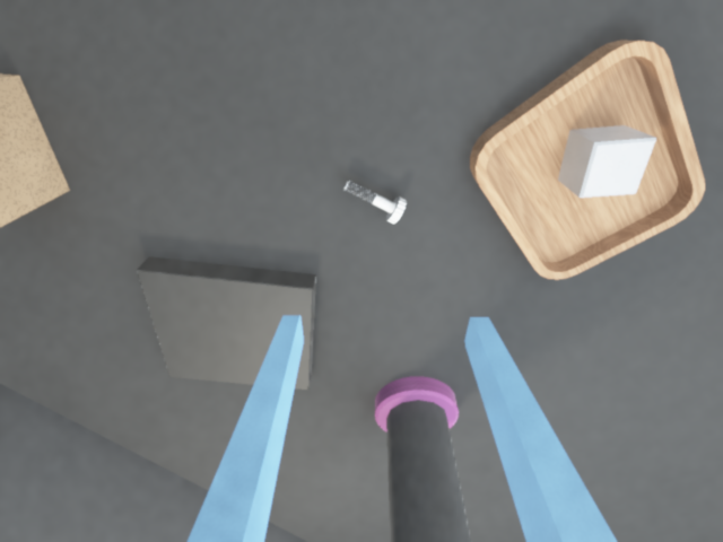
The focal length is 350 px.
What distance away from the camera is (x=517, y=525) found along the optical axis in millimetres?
577

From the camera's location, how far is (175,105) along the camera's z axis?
0.224m

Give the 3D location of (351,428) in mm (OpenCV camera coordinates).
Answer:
(-12, 193, 428)

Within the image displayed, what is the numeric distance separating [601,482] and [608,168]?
0.493m

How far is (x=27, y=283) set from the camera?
312mm

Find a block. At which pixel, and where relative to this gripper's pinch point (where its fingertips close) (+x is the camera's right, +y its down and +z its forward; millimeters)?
(604, 160), offset (131, -87, 59)

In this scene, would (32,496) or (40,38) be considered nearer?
(40,38)

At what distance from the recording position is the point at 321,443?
1.474 ft

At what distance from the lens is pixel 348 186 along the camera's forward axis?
239 mm

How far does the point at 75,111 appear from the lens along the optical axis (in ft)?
0.748

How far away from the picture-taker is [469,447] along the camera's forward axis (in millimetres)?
446

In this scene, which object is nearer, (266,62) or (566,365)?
(266,62)

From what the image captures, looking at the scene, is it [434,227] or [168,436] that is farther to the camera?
[168,436]

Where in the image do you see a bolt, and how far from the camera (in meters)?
(379, 200), 0.244 meters

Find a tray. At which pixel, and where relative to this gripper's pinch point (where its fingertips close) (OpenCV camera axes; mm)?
(541, 150), offset (110, -103, 89)

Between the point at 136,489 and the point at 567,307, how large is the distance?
0.594 meters

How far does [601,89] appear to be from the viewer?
21.0 cm

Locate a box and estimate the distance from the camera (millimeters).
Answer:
[225,316], 300 millimeters

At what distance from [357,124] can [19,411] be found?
0.529m

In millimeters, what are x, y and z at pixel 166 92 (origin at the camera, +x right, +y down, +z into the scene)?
(-123, -113, 220)

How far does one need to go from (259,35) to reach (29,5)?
12.8 cm
